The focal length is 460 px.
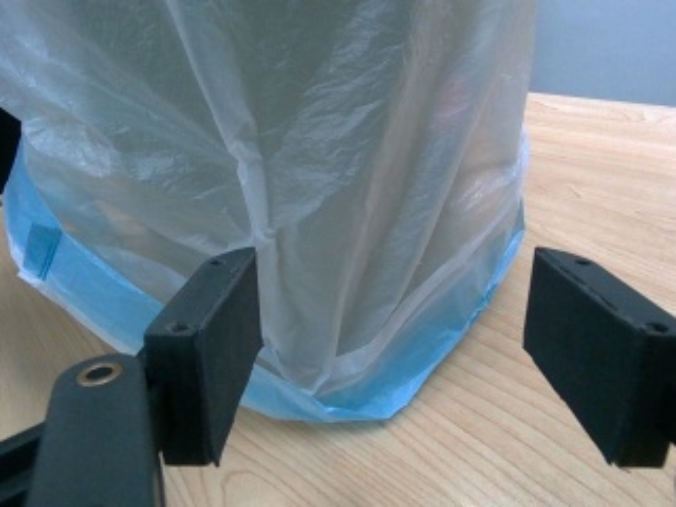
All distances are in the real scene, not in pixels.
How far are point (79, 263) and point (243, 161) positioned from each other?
8.1cm

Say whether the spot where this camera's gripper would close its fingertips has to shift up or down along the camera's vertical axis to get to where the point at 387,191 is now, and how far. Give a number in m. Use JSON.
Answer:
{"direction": "up", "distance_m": 0.027}

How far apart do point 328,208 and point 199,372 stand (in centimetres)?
8.2

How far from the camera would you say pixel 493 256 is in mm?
219

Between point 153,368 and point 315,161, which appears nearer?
point 153,368

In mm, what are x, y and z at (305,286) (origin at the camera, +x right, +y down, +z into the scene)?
(-11, 11, 161)

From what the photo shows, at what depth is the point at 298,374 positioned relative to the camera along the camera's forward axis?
0.18m

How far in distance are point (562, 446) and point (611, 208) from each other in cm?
19.2

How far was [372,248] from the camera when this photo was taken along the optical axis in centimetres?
16.7

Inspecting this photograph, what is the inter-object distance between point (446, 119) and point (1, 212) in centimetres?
47.5

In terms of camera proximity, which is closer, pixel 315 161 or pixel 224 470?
pixel 315 161

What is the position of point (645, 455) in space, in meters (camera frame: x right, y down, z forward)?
(0.052, 0.034, 0.076)

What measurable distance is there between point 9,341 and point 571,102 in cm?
53.2

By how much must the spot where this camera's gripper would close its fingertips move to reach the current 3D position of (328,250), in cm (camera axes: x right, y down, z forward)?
(-1.6, -0.7, 4.4)

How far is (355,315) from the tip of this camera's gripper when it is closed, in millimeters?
68

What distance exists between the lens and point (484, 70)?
0.16 metres

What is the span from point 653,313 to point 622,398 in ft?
0.05

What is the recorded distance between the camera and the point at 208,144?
5.41 inches

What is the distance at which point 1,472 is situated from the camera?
0.06m

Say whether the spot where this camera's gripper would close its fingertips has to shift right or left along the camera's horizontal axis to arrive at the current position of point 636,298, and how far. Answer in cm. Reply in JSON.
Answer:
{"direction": "right", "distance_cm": 4.0}

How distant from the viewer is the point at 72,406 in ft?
0.21

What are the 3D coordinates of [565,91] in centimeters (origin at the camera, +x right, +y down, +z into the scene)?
(85.7, -61.0, 169.4)

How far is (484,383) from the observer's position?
198mm

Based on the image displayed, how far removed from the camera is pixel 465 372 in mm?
205

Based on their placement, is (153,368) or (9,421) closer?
(153,368)

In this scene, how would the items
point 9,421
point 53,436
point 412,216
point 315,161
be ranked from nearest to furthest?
1. point 53,436
2. point 315,161
3. point 412,216
4. point 9,421

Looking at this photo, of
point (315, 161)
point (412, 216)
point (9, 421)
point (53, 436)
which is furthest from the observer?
point (9, 421)
